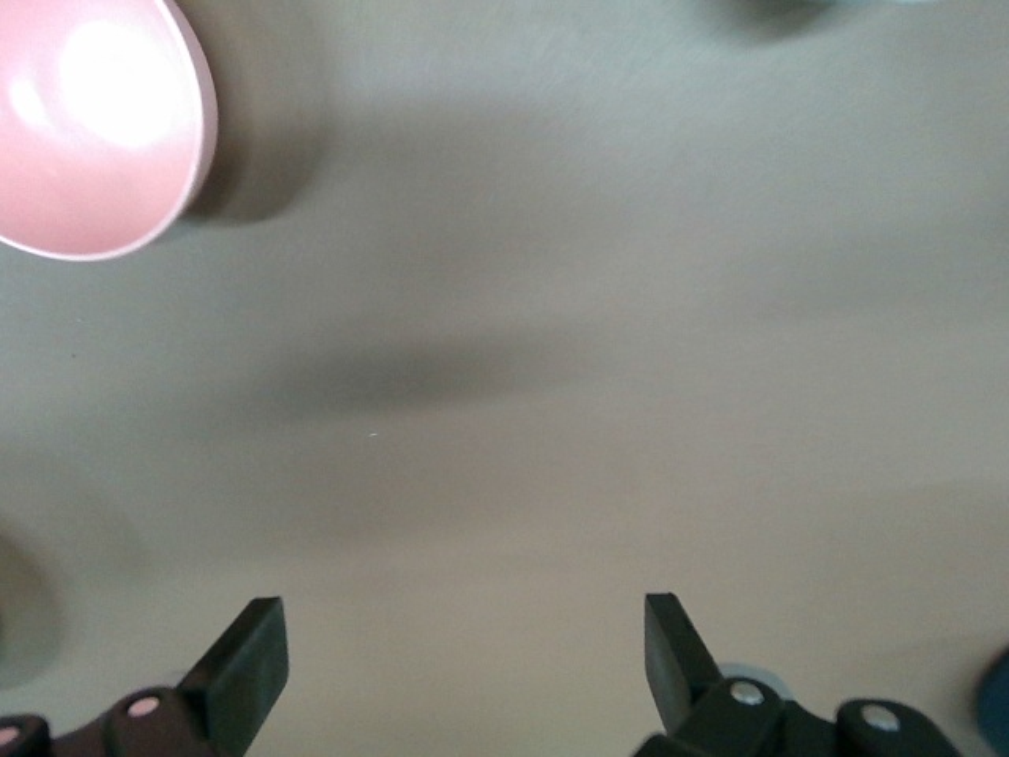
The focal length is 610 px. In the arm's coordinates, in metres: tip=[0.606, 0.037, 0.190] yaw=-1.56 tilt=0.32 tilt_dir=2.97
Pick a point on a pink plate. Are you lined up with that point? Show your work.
Pink plate: at (106, 87)
Where the gripper would land: (504, 343)
Gap right in the image ≈ -0.184 m
Gap up in the image ≈ 0.133 m
Image right, in the arm's axes = (cos(yaw), sin(yaw)) = (cos(-1.56), sin(-1.56)) = (0.011, -1.000)
Image up, in the arm's axes = (-sin(yaw), cos(yaw)) = (1.000, 0.011)
Move = gap right * image right + gap up * image up = -0.184 * (0.011, -1.000) + 0.133 * (1.000, 0.011) = (0.131, 0.185) m
Goal = tip + move = (0.606, 0.037) + (0.131, 0.185) = (0.737, 0.222) m
Length of the move = sqrt(0.131^2 + 0.185^2) = 0.227 m
Lined up (within 0.02 m)? 0.227 >= 0.02, so no
